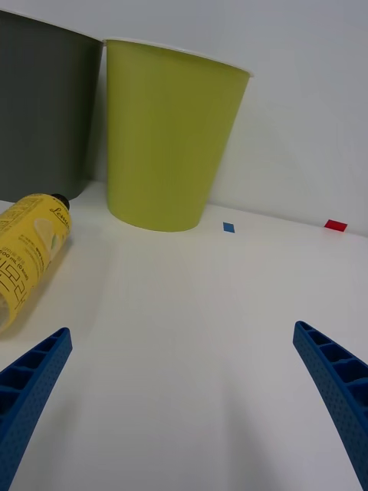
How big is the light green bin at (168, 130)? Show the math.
Real size ≈ 22.7 cm
Edges: (135, 224), (180, 51)
Size in pixels = √((180 - 135)² + (224 - 51)²) = 179 px
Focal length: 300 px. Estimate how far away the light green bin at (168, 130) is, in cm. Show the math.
Distance from the camera = focal length × real size / size in pixels = 300 × 22.7 / 179 = 38.0 cm
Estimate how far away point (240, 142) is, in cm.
55.2
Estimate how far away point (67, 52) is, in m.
0.360
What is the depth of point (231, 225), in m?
0.527
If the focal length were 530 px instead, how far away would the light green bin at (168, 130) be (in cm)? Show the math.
Distance from the camera = focal length × real size / size in pixels = 530 × 22.7 / 179 = 67.2 cm
